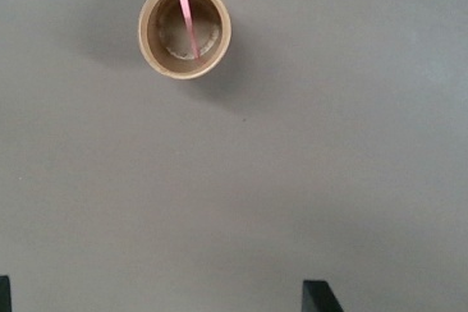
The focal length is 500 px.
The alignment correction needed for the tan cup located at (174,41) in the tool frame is 0.7 cm to the left and 9.1 cm up.
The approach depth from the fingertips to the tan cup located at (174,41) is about 39.0 cm.
